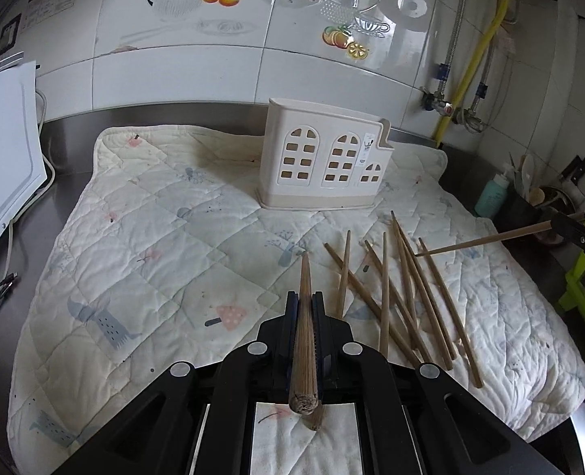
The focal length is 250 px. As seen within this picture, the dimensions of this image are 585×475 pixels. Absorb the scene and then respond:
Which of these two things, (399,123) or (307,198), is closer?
(307,198)

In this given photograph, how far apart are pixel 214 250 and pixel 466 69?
0.65 metres

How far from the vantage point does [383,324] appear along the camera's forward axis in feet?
0.70

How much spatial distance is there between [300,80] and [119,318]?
1.502 ft

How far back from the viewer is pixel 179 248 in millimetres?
253

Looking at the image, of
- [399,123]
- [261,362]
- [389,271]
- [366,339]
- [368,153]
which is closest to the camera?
[261,362]

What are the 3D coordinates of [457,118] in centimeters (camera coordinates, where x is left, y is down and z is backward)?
(-42.2, -31.1, -48.9)

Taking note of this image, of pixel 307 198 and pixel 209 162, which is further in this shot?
pixel 209 162

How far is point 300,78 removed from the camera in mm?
398

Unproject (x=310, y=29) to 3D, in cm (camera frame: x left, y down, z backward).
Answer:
(-2.6, -37.3, -33.3)

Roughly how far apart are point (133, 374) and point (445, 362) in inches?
10.82

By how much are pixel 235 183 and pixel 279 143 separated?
123 millimetres

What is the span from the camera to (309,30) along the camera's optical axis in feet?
1.09

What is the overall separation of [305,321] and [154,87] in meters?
0.46

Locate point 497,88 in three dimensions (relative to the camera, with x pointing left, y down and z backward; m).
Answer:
(-0.596, -0.445, -0.446)

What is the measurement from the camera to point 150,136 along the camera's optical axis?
1.189 feet

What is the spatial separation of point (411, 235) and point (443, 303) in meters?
0.14

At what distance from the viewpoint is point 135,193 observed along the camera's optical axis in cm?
31.8

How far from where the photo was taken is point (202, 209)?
31.5cm

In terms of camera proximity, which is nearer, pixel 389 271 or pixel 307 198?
pixel 389 271

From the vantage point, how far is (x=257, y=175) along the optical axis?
417 millimetres

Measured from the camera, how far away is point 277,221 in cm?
32.3

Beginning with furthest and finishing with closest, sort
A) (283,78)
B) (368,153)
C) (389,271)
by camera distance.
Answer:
(283,78)
(368,153)
(389,271)
